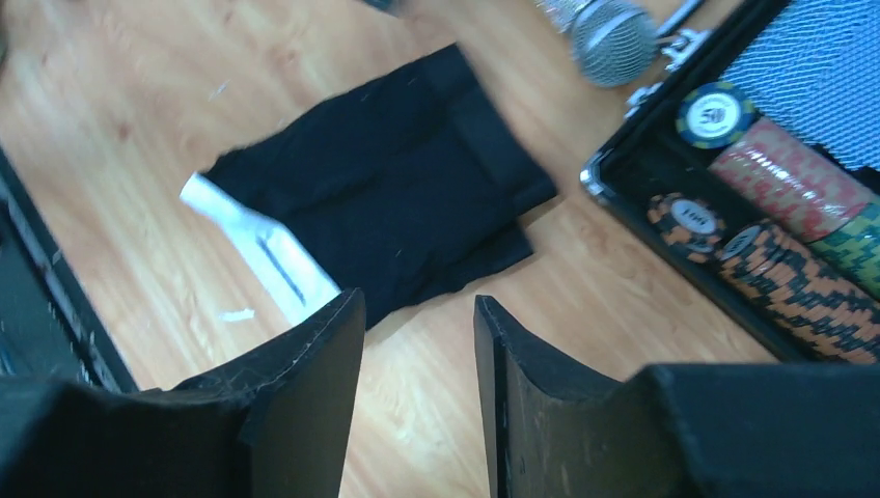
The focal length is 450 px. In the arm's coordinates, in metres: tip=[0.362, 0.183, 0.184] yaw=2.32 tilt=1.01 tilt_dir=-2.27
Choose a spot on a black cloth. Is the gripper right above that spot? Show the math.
Black cloth: at (399, 178)
Where the gripper would land: (478, 300)
Error right in the image ≈ -0.054 m
Error up in the image ≈ 0.087 m
Image right, in the arm's axes = (cos(yaw), sin(yaw)) = (cos(2.32), sin(2.32)) = (-0.681, 0.732)
Image up, in the arm's axes = (-sin(yaw), cos(yaw)) = (-0.732, -0.681)
Move = error right · image right + error up · image up = -0.054 · (-0.681, 0.732) + 0.087 · (-0.732, -0.681) = (-0.027, -0.099) m
Goal = tip + move = (0.362, 0.183) + (-0.027, -0.099) = (0.335, 0.084) m
Distance to move = √((-0.027)² + (-0.099)²) = 0.103 m
Lined up (within 0.02 m)? 0.103 ≥ 0.02, so no
